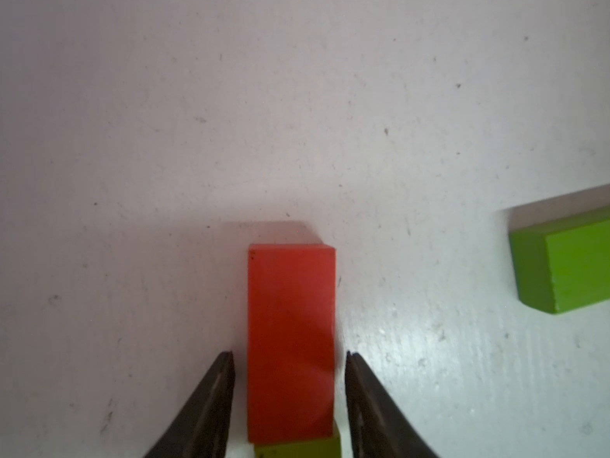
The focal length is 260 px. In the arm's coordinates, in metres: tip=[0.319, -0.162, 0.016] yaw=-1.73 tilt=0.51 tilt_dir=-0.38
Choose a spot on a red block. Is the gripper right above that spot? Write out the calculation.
Red block: at (290, 314)
Going straight down, the gripper lands at: (287, 368)
Offset right in the image ≈ 0.001 m
Offset up in the image ≈ 0.021 m
Image right, in the arm's axes = (cos(yaw), sin(yaw)) = (cos(-1.73), sin(-1.73)) = (-0.159, -0.987)
Image up, in the arm's axes = (-sin(yaw), cos(yaw)) = (0.987, -0.159)
Move = offset right × image right + offset up × image up = 0.001 × (-0.159, -0.987) + 0.021 × (0.987, -0.159) = (0.021, -0.004) m
Target = tip + move = (0.319, -0.162) + (0.021, -0.004) = (0.340, -0.166) m
Distance to move = √(0.021² + (-0.004)²) = 0.021 m
Lined up (within 0.02 m)? 0.021 ≥ 0.02, so no
